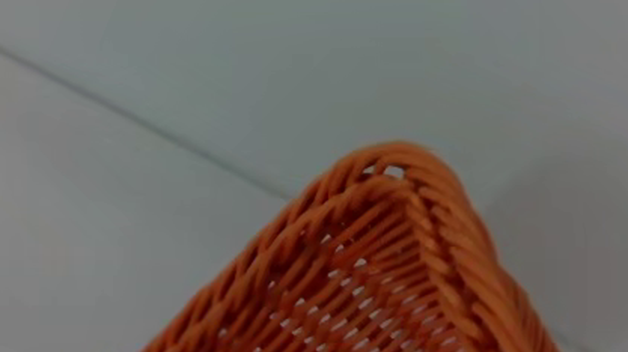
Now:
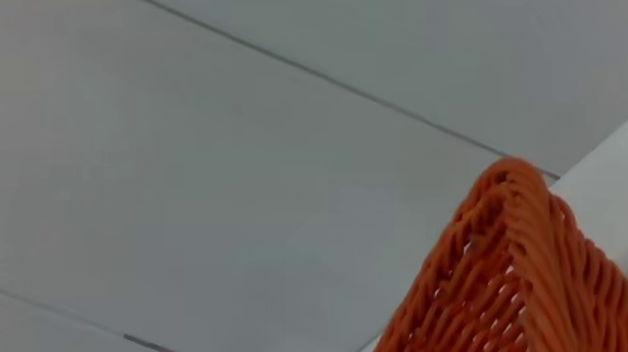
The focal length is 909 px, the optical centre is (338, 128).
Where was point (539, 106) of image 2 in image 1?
[605, 277]
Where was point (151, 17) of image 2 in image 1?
[169, 140]
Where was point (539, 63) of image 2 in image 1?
[611, 232]
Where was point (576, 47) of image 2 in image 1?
out of view
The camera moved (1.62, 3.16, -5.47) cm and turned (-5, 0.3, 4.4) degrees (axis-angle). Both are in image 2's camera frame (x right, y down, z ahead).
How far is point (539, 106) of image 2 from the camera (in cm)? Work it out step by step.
In image 1: (605, 277)
Lens distortion: small
Without the rotation = (605, 277) rotated by (5, -0.3, -4.4) degrees = (605, 176)
Disparity in y = 176 − 106 = 70 px
Pixels from centre = 176 − 128 = 48 px
Depth = (focal length × move down − pixels from centre × move ahead) / disparity = (909 × 3.16 − 48 × (-5.47)) / 70 = (2872.44 − (-262.56)) / 70 = 3135 / 70 = 44.8 cm
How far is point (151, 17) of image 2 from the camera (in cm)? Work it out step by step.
In image 1: (169, 140)
Lens distortion: small
Without the rotation = (169, 140) rotated by (5, -0.3, -4.4) degrees = (162, 74)
Disparity in y = 74 − 17 = 57 px
Pixels from centre = 74 − 128 = -54 px
Depth = (focal length × move down − pixels from centre × move ahead) / disparity = (909 × 3.16 − (-54) × (-5.47)) / 57 = (2872.44 − 295.38) / 57 = 2577.06 / 57 = 45.2 cm
